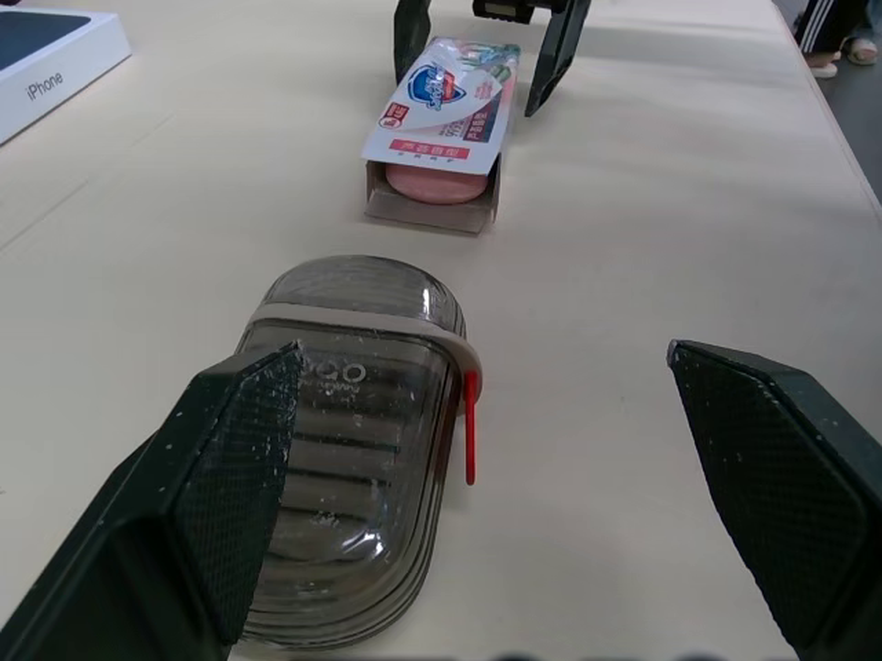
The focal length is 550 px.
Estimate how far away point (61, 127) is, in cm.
32.2
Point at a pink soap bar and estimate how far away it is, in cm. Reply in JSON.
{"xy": [440, 183], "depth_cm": 24.1}
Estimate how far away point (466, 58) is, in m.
0.287
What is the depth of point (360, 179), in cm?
26.8
